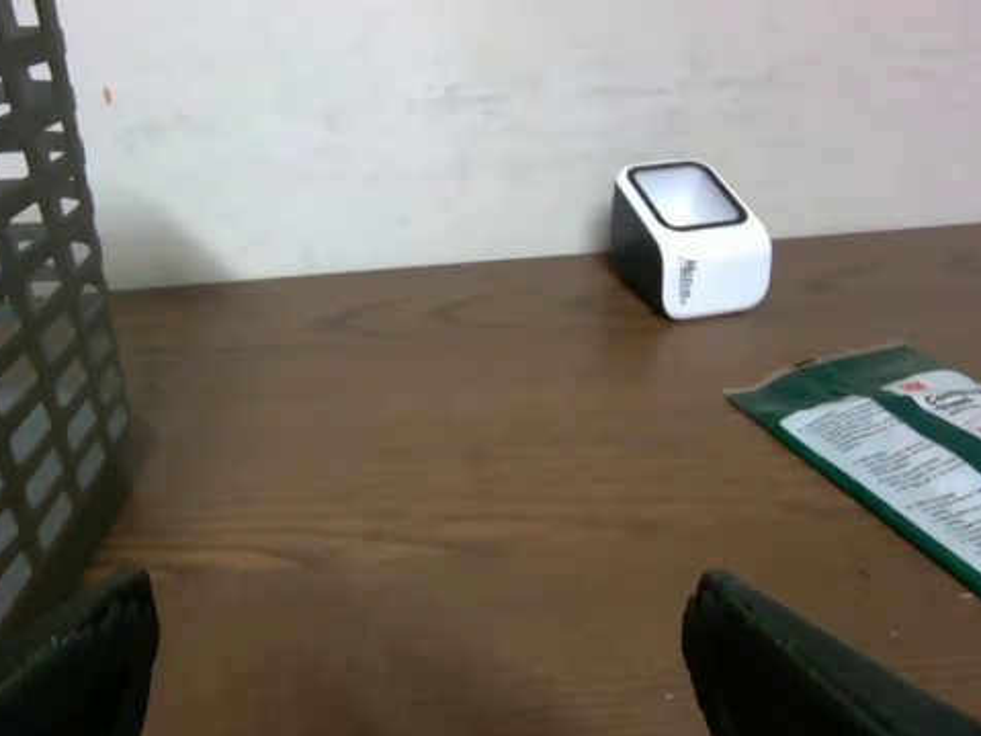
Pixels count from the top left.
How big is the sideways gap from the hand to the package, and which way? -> From here, 26.5 cm right.
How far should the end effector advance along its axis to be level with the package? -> Still 20.5 cm.
